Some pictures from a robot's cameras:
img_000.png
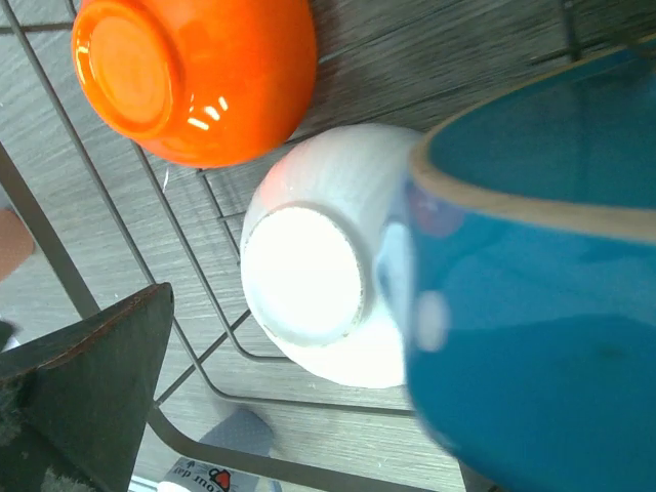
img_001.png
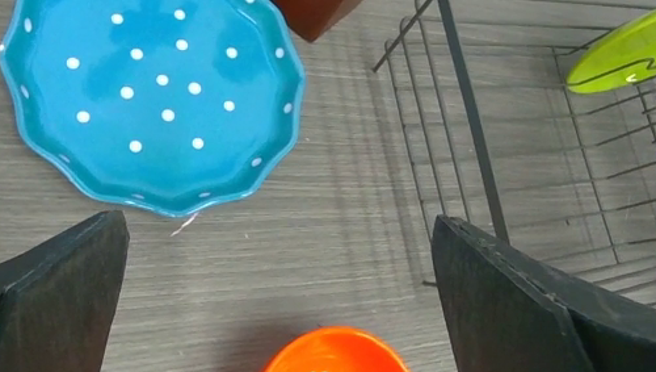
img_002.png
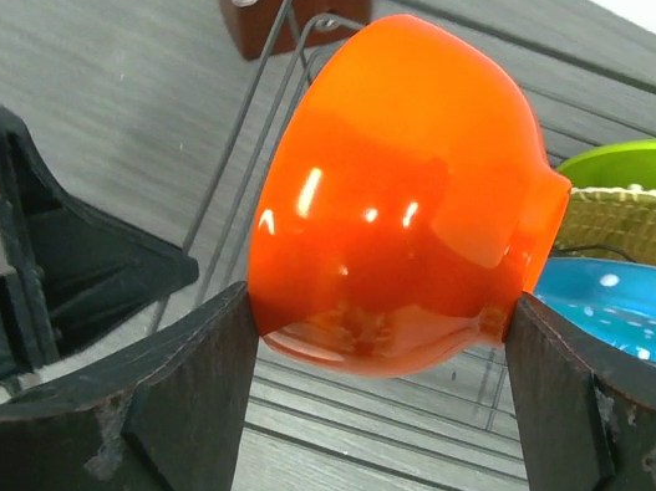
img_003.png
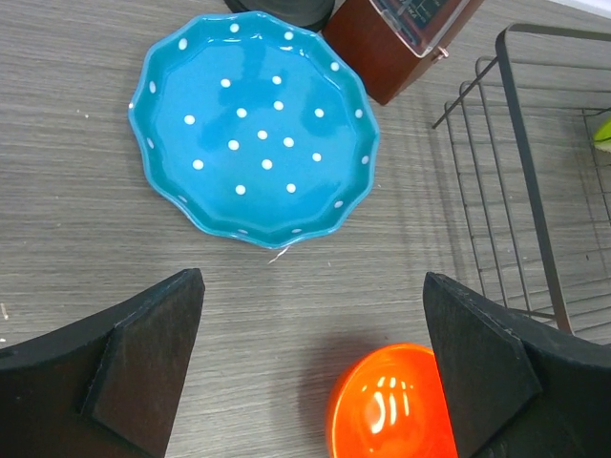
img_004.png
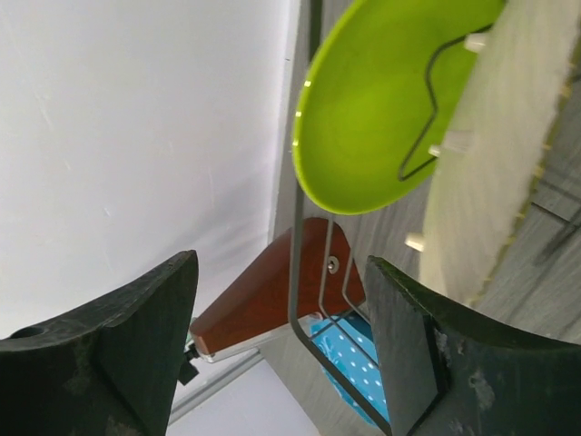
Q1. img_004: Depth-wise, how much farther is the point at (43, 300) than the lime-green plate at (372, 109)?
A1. about 23.7 centimeters

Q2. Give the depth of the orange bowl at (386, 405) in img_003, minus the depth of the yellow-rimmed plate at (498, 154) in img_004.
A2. 17.4 centimeters

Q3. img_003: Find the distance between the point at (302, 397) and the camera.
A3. about 31.3 centimeters

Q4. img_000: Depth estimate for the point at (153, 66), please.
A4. about 16.1 centimeters

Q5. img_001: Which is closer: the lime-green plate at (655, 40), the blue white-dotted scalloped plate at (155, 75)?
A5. the blue white-dotted scalloped plate

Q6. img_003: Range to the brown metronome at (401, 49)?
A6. about 33.7 centimeters

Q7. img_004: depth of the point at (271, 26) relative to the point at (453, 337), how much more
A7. about 32.3 centimeters

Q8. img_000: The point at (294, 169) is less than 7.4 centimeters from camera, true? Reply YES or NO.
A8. NO

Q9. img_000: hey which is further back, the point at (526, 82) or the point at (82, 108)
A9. the point at (82, 108)

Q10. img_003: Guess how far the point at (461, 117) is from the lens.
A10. about 42.2 centimeters

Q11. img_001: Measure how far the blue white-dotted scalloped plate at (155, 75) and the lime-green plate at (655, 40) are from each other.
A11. about 41.7 centimeters

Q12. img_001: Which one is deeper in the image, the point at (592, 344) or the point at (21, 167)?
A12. the point at (21, 167)

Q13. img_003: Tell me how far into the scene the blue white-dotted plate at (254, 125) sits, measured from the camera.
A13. about 33.7 centimeters

